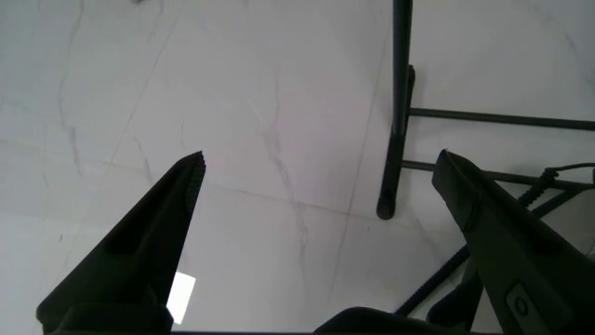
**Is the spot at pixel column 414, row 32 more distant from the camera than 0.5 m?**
yes

